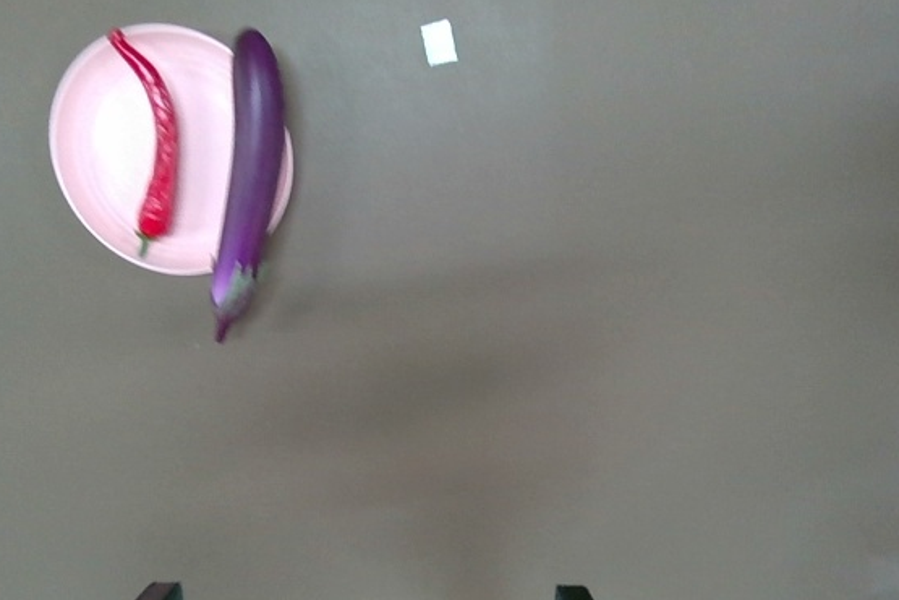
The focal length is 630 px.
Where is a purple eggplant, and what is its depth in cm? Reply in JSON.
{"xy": [256, 77], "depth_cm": 47.6}
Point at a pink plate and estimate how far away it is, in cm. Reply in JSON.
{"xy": [102, 125], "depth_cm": 53.5}
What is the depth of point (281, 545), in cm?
67.8
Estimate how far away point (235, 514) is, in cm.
66.5
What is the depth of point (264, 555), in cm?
68.1
